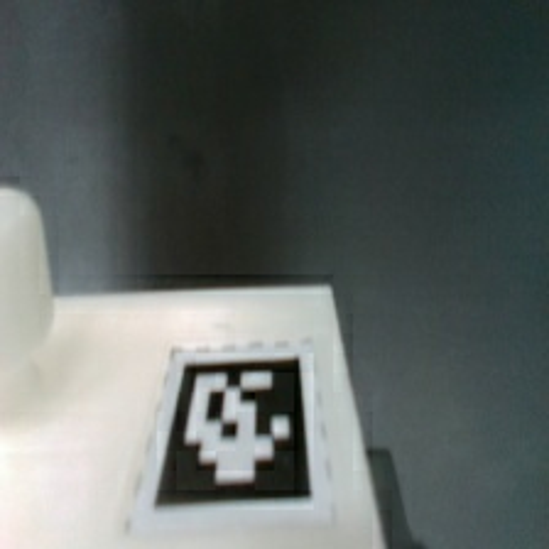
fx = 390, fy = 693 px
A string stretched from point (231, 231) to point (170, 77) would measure 37 mm.
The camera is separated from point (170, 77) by 133 mm.
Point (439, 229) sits 142 mm from the camera.
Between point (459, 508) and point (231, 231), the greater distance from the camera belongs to point (459, 508).
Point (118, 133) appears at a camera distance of 136 mm.
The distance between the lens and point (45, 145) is 137 mm.
